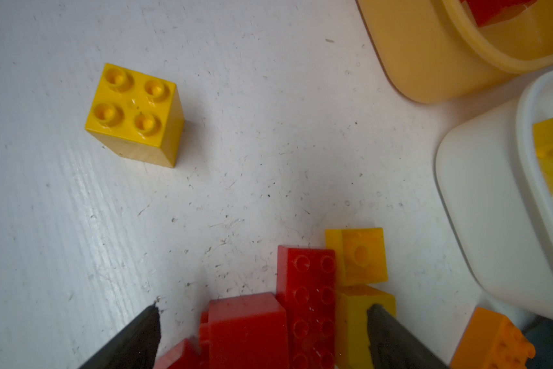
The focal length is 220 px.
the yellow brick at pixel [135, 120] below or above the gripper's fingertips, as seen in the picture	Above.
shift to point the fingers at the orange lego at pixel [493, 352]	Right by 6.3 inches, down by 2.9 inches.
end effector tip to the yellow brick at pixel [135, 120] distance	3.9 inches.
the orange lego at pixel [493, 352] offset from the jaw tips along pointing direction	1.1 inches.
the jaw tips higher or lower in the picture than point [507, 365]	Higher.
